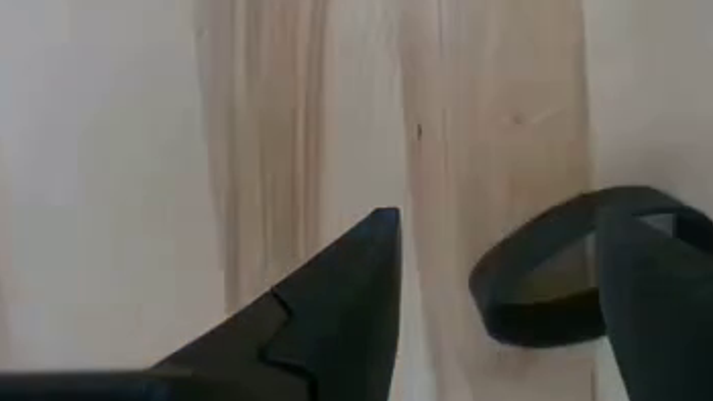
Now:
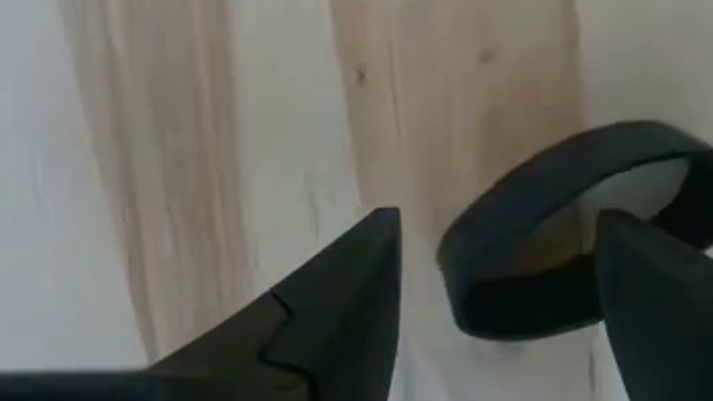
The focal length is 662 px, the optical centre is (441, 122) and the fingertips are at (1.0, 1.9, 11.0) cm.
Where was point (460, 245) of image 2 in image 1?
[489, 272]
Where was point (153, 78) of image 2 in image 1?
[262, 125]
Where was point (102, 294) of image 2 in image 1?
[203, 300]
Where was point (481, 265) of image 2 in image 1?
[505, 289]
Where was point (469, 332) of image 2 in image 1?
[495, 348]
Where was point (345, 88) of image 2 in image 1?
[407, 140]
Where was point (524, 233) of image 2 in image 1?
[542, 262]
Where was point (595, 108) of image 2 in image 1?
[600, 174]
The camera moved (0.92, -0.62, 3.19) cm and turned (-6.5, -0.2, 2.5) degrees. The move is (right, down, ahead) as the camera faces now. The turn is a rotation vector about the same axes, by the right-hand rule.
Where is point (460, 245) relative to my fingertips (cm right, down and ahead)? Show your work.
Match in image 1: (489, 272)
Lens distortion: small
Without the rotation = (489, 272) rotated by (6.5, 0.2, -2.5) degrees = (495, 193)
Parallax in y = 193 − 245 = -52 px
Pixels from centre = 193 − 122 = 71 px
Depth = (focal length × move down − pixels from centre × move ahead) / parallax = (662 × (-0.62) − 71 × 3.19) / (-52) = (-410.44 − 226.49) / (-52) = -636.93 / (-52) = 12.2 cm
Right of the camera = (x − centre x) × depth / focal length = (460 − 441) × 12.2 / 662 = 0.4 cm
Down from the camera = (y − centre y) × depth / focal length = (245 − 122) × 12.2 / 662 = 2.3 cm
From the fingertips = (right, down, depth) − fingertips = (0.4, 2.3, 12.2) − (1.0, 1.9, 11.0) = (-0.6, 0.4, 1.2) cm
Would closing now pinch that exact spot? maybe
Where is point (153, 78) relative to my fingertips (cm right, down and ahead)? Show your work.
Match in image 1: (262, 125)
Lens distortion: small
Without the rotation = (262, 125) rotated by (6.5, 0.2, -2.5) degrees = (262, 57)
Parallax in x = 262 − 153 = 109 px
Pixels from centre = 262 − 441 = -179 px
Depth = (focal length × move right − pixels from centre × move ahead) / parallax = (662 × 0.92 − (-179) × 3.19) / 109 = (609.04 − (-571.01)) / 109 = 1180.05 / 109 = 10.8 cm
Right of the camera = (x − centre x) × depth / focal length = (153 − 441) × 10.8 / 662 = -4.7 cm
Down from the camera = (y − centre y) × depth / focal length = (78 − 122) × 10.8 / 662 = -0.7 cm
From the fingertips = (right, down, depth) − fingertips = (-4.7, -0.7, 10.8) − (1.0, 1.9, 11.0) = (-5.7, -2.6, -0.2) cm
Would closing now pinch that exact spot? no
